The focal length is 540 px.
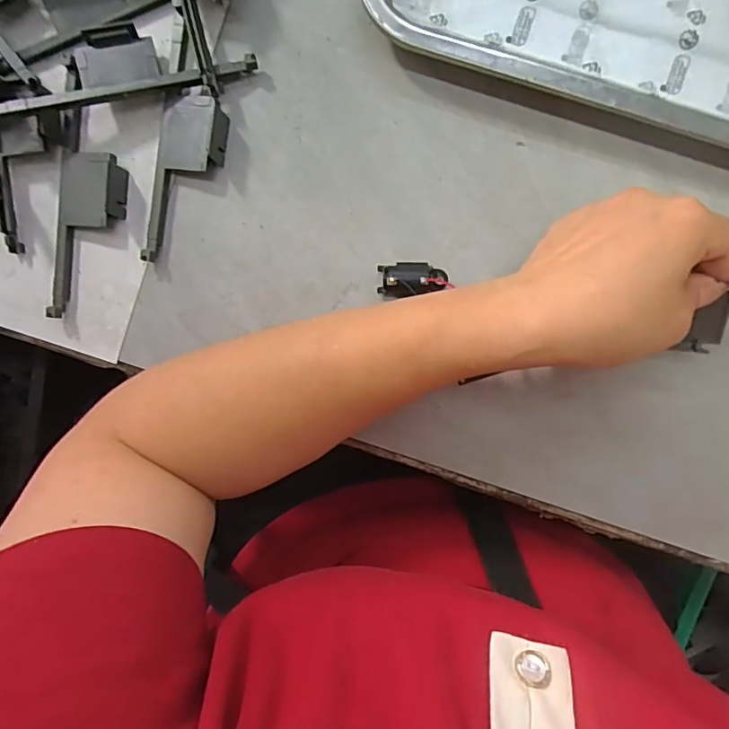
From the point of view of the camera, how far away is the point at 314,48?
0.296 m

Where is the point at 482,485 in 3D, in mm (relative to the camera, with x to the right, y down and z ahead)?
(66, 68, 301)

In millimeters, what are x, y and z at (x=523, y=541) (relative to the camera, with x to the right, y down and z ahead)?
(91, 101, 306)

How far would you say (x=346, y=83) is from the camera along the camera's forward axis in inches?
11.64

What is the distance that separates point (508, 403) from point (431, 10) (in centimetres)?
21.6

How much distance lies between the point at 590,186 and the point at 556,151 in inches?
1.04

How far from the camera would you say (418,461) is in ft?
0.985

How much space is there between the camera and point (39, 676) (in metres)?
0.150

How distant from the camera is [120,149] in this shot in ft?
0.986

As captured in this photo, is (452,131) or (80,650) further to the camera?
(452,131)

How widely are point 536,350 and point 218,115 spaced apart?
0.211 m

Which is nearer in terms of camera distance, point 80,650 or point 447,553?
point 80,650

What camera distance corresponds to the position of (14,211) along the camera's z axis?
301mm

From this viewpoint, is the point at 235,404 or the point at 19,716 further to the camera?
the point at 235,404

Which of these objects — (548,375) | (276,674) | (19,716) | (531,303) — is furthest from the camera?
(548,375)

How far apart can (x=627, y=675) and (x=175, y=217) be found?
0.302 meters

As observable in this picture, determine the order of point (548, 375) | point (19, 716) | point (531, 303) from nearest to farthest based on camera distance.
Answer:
point (19, 716) < point (531, 303) < point (548, 375)

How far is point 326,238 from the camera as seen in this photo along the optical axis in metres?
0.294

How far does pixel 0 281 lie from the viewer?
1.020 ft

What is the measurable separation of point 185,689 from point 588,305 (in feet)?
0.638

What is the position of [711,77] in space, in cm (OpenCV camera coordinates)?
(18.4, -15.2, 28.6)

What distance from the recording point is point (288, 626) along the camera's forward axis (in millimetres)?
206

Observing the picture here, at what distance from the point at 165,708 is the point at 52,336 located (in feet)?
0.732
